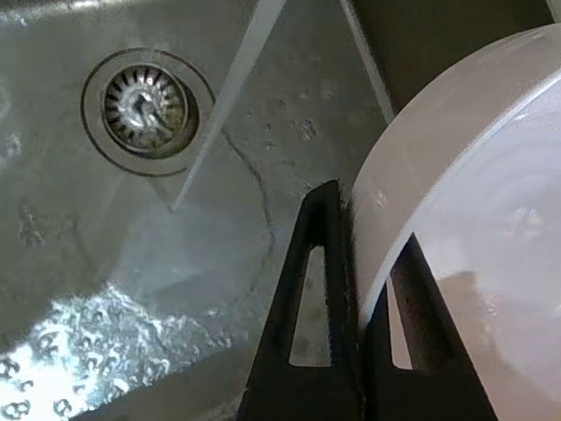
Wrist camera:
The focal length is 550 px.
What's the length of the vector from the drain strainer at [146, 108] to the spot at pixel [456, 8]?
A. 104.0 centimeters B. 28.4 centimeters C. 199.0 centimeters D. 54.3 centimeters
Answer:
B
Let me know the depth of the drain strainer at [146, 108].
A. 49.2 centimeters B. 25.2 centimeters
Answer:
A
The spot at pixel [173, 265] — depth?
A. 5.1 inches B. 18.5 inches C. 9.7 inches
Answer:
B
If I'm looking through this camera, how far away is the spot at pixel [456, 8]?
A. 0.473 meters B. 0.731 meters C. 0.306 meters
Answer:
A
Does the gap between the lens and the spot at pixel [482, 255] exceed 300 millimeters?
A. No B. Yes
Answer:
A
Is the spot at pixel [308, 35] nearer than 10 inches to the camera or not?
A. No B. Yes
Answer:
A
